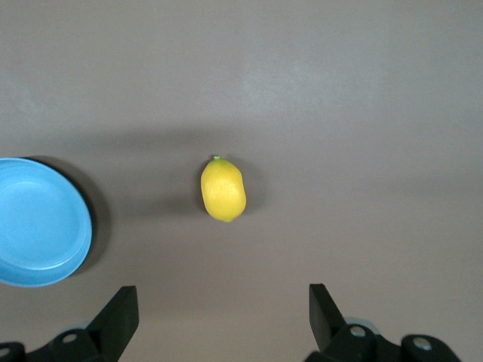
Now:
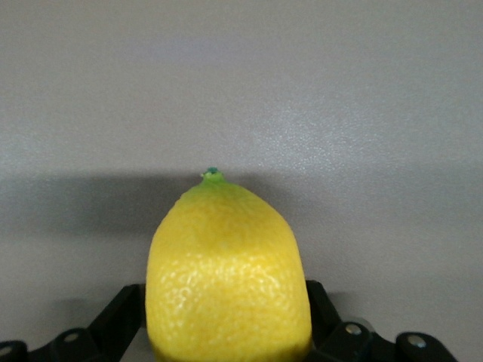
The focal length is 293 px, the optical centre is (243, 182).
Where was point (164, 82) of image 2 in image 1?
[200, 124]
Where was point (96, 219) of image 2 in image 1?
[180, 170]
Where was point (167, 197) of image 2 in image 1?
[203, 162]
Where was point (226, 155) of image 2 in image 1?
[221, 148]
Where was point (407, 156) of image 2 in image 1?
[282, 146]
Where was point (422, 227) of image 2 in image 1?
[288, 169]
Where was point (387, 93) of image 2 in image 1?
[275, 124]
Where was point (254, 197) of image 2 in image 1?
[230, 163]
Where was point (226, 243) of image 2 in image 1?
[223, 175]
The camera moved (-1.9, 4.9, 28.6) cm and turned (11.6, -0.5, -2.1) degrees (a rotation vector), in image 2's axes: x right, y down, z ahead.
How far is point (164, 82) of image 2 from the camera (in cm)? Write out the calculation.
Same point in image 1: (200, 124)
Lens distortion: small
With the camera's turn undone = (200, 124) rotated by (-11.6, 0.5, 2.1) degrees = (204, 183)
Shift in y = 183 − 82 = 101 px
Pixels from centre = 183 − 182 = 1 px
Depth = (focal length × move down − pixels from centre × move ahead) / shift = (293 × 4.9 − 1 × 28.6) / 101 = (1435.7 − 28.6) / 101 = 1407.1 / 101 = 13.9 cm
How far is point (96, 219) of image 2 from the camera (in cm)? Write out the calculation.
Same point in image 1: (180, 170)
Lens distortion: small
With the camera's turn undone = (180, 170) rotated by (-11.6, 0.5, 2.1) degrees = (181, 227)
Shift in x = 181 − 96 = 85 px
Pixels from centre = 181 − 243 = -62 px
Depth = (focal length × move right − pixels from centre × move ahead) / shift = (293 × (-1.9) − (-62) × 28.6) / 85 = (-556.7 − (-1773.2)) / 85 = 1216.5 / 85 = 14.3 cm
